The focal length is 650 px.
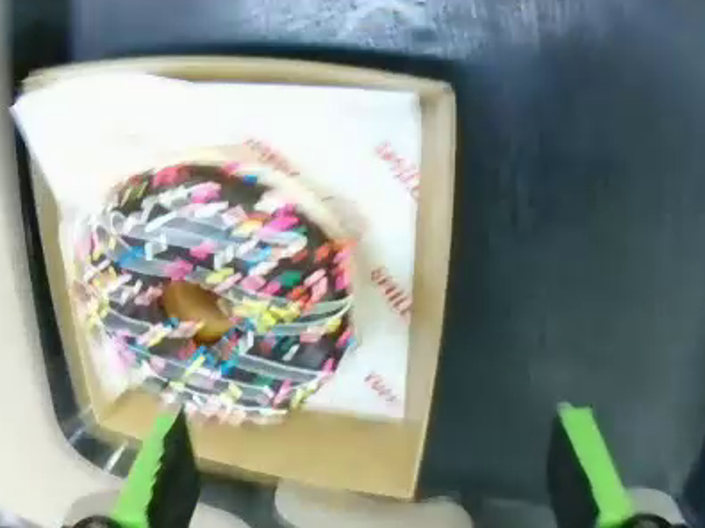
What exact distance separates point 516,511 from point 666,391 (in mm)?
81

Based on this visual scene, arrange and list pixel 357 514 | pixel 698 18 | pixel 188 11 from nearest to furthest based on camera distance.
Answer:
1. pixel 698 18
2. pixel 188 11
3. pixel 357 514

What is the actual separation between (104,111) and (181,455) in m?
0.11

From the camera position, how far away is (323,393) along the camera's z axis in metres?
0.22

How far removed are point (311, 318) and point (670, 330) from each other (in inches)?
4.89

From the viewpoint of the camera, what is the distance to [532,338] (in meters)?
0.22

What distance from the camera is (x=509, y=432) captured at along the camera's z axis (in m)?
0.24

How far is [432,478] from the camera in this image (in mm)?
255

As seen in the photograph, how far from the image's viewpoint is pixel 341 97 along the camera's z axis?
0.17 m

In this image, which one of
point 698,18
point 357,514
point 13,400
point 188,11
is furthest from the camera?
point 13,400

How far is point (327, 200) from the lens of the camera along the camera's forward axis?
0.611 ft

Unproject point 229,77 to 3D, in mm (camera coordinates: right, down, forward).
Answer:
(-36, -54, 182)

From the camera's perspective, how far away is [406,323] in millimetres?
205

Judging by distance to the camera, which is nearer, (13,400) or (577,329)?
(577,329)

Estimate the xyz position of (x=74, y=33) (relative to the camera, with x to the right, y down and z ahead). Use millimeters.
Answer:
(-99, -81, 205)

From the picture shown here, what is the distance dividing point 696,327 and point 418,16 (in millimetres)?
141

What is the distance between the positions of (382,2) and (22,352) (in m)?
0.23

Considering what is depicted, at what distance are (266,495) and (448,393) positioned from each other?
0.09 metres

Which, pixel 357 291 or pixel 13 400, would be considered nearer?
pixel 357 291

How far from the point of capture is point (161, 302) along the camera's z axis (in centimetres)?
19.8

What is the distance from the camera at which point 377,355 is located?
0.697ft

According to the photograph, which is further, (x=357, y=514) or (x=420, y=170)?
(x=357, y=514)

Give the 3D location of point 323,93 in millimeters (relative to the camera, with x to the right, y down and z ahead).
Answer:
(-8, -46, 172)
